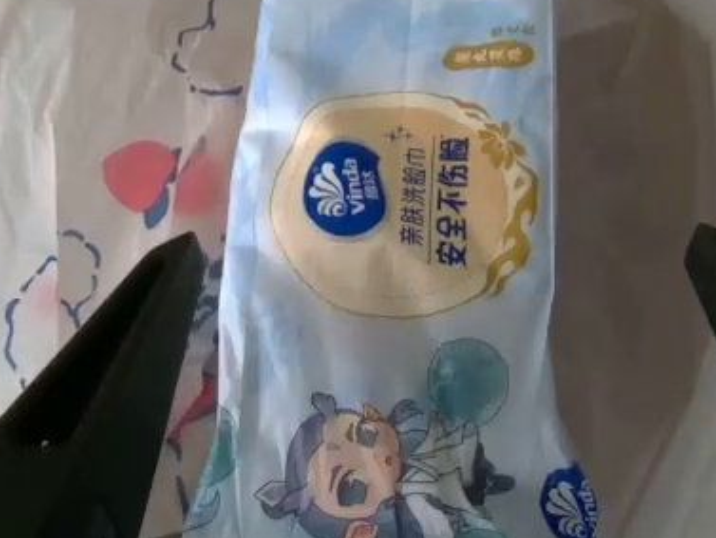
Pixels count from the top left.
3D distance between the bag at (35, 225) and the surface at (171, 99) (centimetres): 6.1
3D distance between the surface at (44, 179) and the surface at (76, 173) (centimetres): 1.0
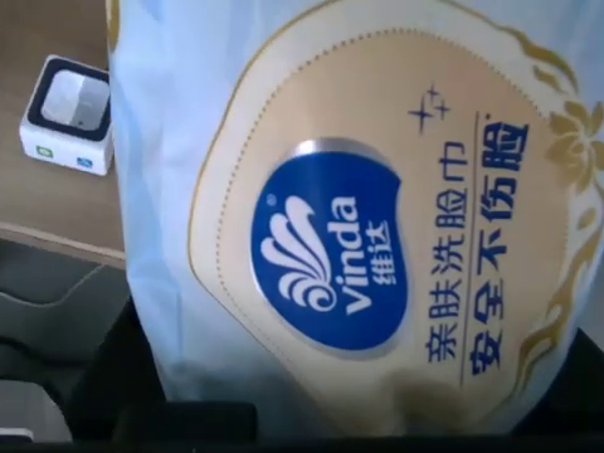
3D distance between the surface at (88, 165) and the surface at (100, 203) (centimetres): 4.9
3D distance between the surface at (6, 113) and the surface at (108, 208) (centimetres): 17.5
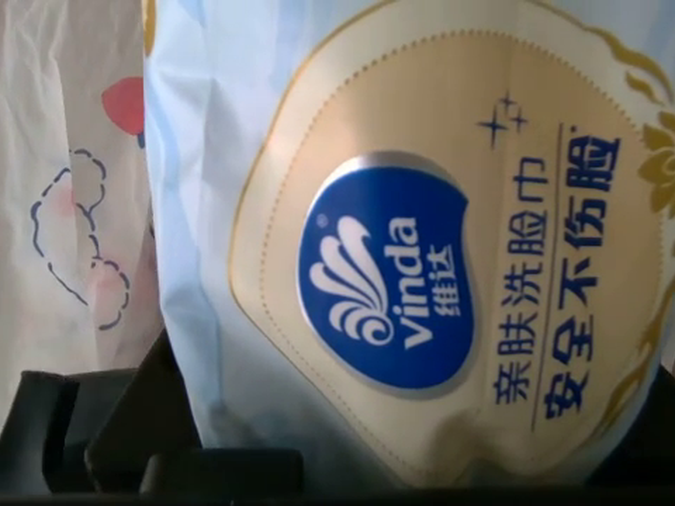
3D distance between the surface at (2, 226) and the shopping bag at (40, 211) (centimetres): 1.4
3D distance between the surface at (93, 106) and the surface at (49, 225) (centimetres): 5.3
